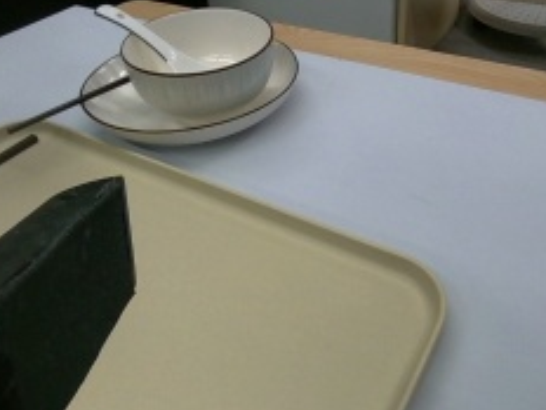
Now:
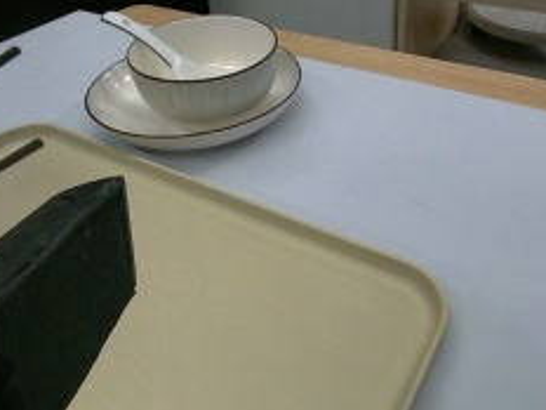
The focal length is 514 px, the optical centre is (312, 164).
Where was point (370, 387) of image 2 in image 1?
[367, 384]
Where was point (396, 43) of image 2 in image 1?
[396, 36]
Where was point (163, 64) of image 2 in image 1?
[158, 58]
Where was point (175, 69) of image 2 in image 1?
[170, 63]
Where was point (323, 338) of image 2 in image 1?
[320, 334]
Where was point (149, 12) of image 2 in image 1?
[145, 7]
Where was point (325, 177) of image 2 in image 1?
[323, 172]
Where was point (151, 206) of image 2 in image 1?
[146, 201]
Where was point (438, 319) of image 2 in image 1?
[437, 315]
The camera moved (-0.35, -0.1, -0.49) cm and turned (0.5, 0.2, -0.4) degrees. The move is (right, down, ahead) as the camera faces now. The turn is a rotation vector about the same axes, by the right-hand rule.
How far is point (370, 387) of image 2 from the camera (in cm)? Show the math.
Same point in image 1: (367, 384)
Lens distortion: small
Corrected for the turn = (367, 384) rotated by (-0.5, -0.2, 0.4) degrees = (364, 390)
Parallax in x = 364 - 370 = -6 px, too small to triangulate
Estimated depth ≈ 23.4 cm
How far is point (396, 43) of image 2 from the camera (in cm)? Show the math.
Same point in image 1: (396, 36)
Lens distortion: small
Corrected for the turn = (396, 36) rotated by (-0.5, -0.2, 0.4) degrees = (395, 41)
Parallax in y = 41 - 43 = -2 px, too small to triangulate
Estimated depth ≈ 159.6 cm
